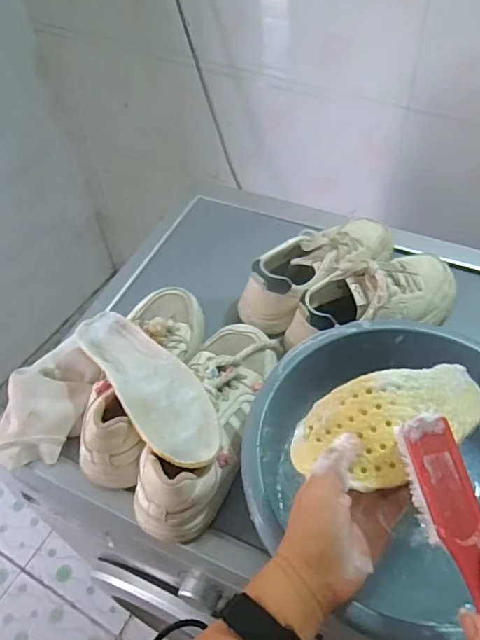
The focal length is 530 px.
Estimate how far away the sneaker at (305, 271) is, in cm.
70.1
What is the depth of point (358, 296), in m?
0.62
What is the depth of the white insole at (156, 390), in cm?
56.2
